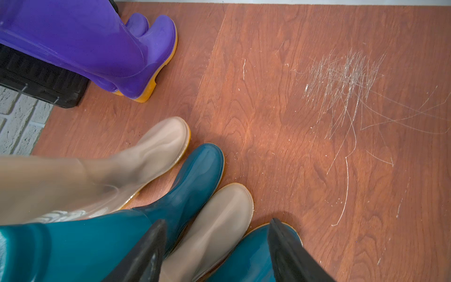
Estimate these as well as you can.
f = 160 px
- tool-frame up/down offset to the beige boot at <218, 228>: Down 15 cm
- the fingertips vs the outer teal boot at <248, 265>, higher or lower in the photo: Higher
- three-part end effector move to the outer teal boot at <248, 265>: Right 5 cm, down 18 cm and forward 7 cm
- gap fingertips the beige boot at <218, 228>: 18 cm
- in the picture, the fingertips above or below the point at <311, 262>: Above
